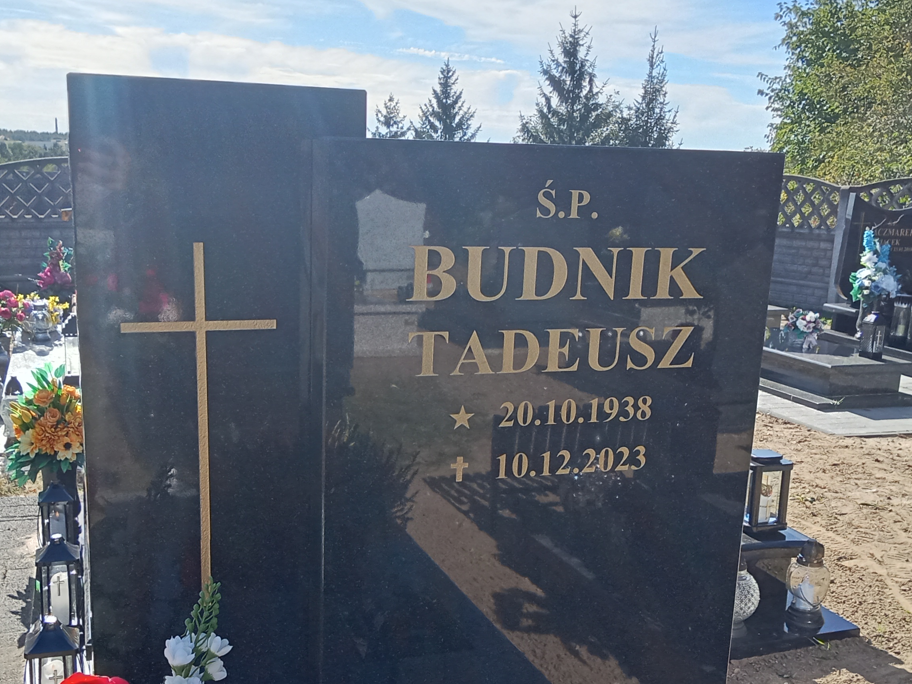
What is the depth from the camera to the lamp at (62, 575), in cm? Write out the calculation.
Edge pixels: (59, 533), (63, 626)
Physical size parallel to the image plane ~ 24.1 cm
Size in the image = sqrt((63 - 59)**2 + (626 - 533)**2) = 93 px
Focal length ~ 1020 px
Distance from the camera = focal length * physical size / size in the image = 1020 * 24.1 / 93 = 264.3 cm
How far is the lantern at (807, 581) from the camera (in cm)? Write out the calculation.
Edge pixels: (810, 538), (805, 636)
Physical size parallel to the image plane ~ 27.6 cm
Size in the image = sqrt((810 - 805)**2 + (636 - 538)**2) = 98 px
Distance from the camera = focal length * physical size / size in the image = 1020 * 27.6 / 98 = 287.3 cm
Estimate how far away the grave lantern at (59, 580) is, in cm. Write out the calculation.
Edge pixels: (58, 533), (62, 625)
Physical size parallel to the image plane ~ 23.9 cm
Size in the image = sqrt((62 - 58)**2 + (625 - 533)**2) = 92 px
Distance from the camera = focal length * physical size / size in the image = 1020 * 23.9 / 92 = 265.0 cm
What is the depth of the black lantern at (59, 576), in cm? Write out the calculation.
Edge pixels: (60, 533), (62, 627)
Physical size parallel to the image plane ~ 24.1 cm
Size in the image = sqrt((62 - 60)**2 + (627 - 533)**2) = 94 px
Distance from the camera = focal length * physical size / size in the image = 1020 * 24.1 / 94 = 261.5 cm
